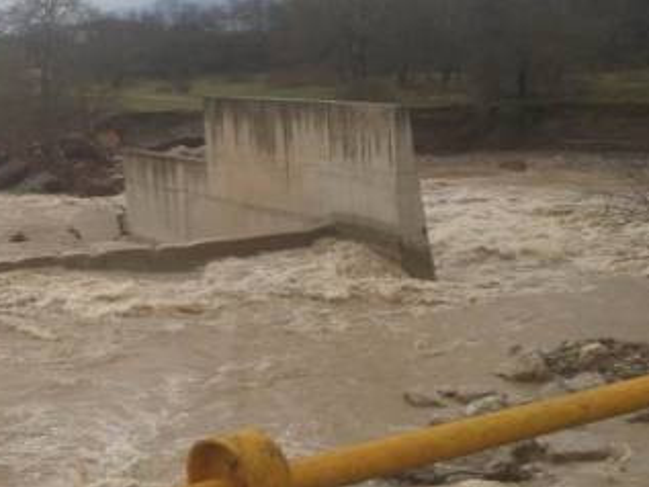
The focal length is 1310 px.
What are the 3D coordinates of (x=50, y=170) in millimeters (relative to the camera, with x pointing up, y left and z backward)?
(2295, 8736, -41005)

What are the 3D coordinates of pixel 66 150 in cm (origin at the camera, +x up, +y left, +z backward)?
(309, 861, -4298)

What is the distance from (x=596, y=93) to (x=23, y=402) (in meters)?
35.8

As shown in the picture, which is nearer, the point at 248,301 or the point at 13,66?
the point at 248,301

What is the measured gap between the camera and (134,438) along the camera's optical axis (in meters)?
11.0

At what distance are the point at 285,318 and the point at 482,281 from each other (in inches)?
148

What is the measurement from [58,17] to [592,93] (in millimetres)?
21223

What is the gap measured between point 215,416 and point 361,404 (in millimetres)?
1401

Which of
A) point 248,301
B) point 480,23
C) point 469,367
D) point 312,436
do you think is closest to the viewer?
point 312,436

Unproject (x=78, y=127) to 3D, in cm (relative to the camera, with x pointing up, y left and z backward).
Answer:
(414, 882, -4622)

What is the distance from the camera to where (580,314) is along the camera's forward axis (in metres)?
16.2

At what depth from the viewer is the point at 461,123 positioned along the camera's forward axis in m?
44.5

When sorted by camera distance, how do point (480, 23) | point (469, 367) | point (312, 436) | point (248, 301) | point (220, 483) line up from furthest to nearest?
1. point (480, 23)
2. point (248, 301)
3. point (469, 367)
4. point (312, 436)
5. point (220, 483)

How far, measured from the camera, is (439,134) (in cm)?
4446

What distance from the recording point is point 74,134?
148ft

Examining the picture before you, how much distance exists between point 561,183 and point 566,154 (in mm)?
7608

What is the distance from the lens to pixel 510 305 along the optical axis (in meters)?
16.9

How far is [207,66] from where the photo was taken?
68796 millimetres

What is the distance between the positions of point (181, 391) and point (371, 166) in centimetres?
665

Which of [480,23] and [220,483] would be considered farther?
[480,23]

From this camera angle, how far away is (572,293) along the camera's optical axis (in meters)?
17.6

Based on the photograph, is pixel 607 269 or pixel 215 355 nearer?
pixel 215 355

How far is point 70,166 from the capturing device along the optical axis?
41248mm
